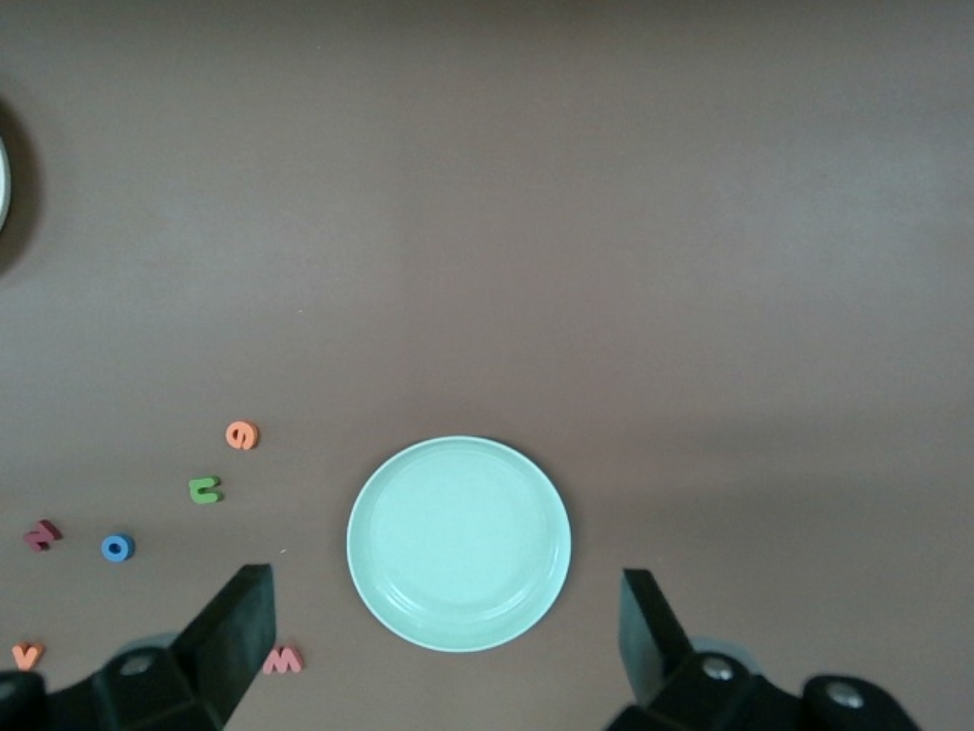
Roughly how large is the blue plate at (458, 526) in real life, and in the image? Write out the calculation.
Actual span ≈ 19.7 cm
Edges: (347, 544), (569, 544)
Span in pixels = 569 - 347 = 222 px
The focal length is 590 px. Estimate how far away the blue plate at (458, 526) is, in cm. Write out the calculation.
Depth = focal length × actual span / span in pixels = 590 × 19.7 / 222 = 52.4 cm
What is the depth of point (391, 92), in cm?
50.8
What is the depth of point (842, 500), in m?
0.538
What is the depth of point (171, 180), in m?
0.516
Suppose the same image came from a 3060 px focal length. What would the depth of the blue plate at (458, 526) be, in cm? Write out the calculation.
Depth = focal length × actual span / span in pixels = 3060 × 19.7 / 222 = 271.5 cm
